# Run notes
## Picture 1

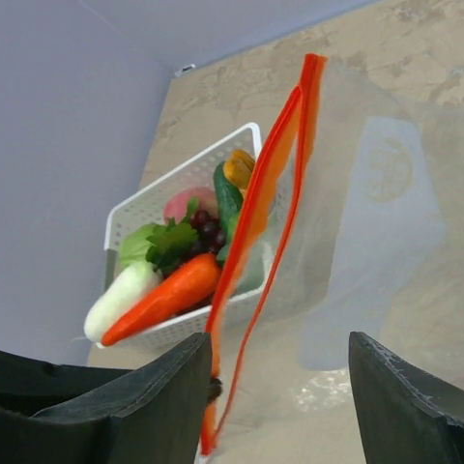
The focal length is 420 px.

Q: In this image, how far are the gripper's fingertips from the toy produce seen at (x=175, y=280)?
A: ~33.8 centimetres.
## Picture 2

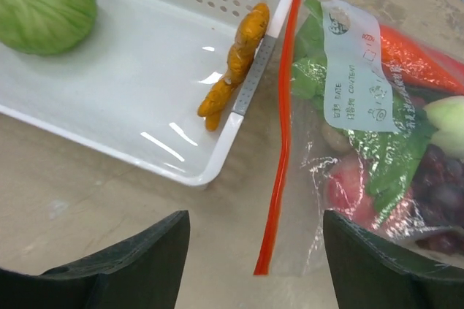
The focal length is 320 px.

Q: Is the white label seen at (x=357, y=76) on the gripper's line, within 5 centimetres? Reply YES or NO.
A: NO.
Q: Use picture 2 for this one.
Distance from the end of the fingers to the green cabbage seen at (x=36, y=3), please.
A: ~27.4 centimetres.
